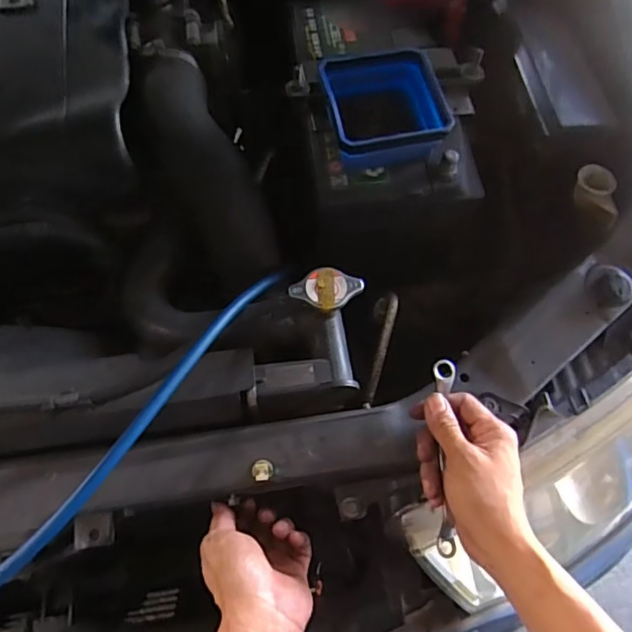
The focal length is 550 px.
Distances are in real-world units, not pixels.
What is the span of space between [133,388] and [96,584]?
0.379 meters

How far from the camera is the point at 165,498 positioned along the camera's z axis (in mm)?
480

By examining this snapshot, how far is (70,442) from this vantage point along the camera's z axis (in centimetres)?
47.2

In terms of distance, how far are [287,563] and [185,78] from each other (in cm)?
49.2

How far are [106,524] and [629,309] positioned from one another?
53.8 cm

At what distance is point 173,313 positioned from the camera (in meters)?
0.547

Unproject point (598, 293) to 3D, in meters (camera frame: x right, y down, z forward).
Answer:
(0.277, -0.022, 0.535)

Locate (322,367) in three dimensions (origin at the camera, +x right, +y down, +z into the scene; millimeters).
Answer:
(6, 47, 505)

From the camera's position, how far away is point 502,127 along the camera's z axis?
2.078 feet

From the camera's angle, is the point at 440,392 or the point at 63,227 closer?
the point at 440,392

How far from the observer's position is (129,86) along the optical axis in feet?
1.829

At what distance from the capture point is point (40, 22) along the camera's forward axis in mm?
562

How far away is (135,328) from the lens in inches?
21.62

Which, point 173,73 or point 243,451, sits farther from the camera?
point 173,73

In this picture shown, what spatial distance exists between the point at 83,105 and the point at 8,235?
0.146 metres

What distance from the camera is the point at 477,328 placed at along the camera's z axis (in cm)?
71.6

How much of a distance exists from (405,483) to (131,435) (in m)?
0.251

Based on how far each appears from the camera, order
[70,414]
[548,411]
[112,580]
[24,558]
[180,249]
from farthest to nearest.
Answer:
[112,580] → [180,249] → [548,411] → [70,414] → [24,558]

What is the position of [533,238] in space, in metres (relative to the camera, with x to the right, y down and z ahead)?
(0.254, -0.091, 0.638)

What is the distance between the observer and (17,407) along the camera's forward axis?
1.525 ft

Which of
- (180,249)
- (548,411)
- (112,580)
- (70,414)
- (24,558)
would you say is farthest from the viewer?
(112,580)

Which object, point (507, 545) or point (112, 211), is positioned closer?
point (507, 545)

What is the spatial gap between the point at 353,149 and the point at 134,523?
0.584 m
